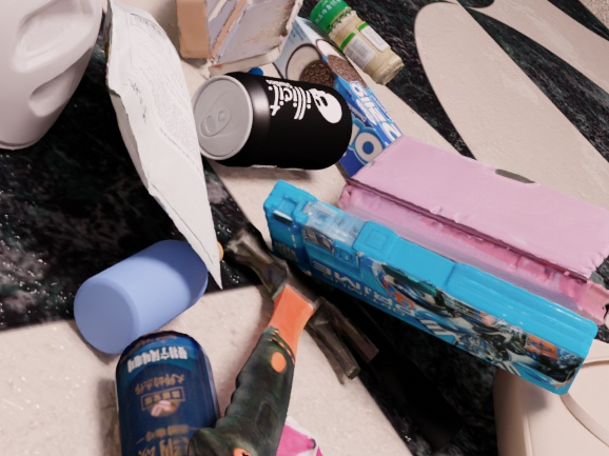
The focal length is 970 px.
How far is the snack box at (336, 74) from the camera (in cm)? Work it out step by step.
Edge pixels: (289, 29), (380, 153)
Actual span ~ 16.0 cm
Apparent span = sqrt((380 - 289)**2 + (153 - 29)**2) = 154 px
Depth = focal length * actual span / apparent span = 970 * 16.0 / 154 = 100.8 cm
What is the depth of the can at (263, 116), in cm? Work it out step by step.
Edge pixels: (193, 116), (352, 125)
Actual span ~ 14.0 cm
Apparent span = sqrt((352 - 193)**2 + (125 - 116)**2) = 159 px
Depth = focal length * actual span / apparent span = 970 * 14.0 / 159 = 85.4 cm
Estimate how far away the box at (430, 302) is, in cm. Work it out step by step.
Edge pixels: (264, 211), (584, 363)
Actual span ~ 27.0 cm
Apparent span = sqrt((584 - 264)**2 + (363 - 211)**2) = 354 px
Depth = focal length * actual span / apparent span = 970 * 27.0 / 354 = 74.0 cm
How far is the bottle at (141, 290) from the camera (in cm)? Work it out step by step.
Edge pixels: (80, 333), (202, 259)
Actual span ~ 9.2 cm
Apparent span = sqrt((202 - 80)**2 + (333 - 259)**2) = 143 px
Depth = focal length * actual span / apparent span = 970 * 9.2 / 143 = 62.4 cm
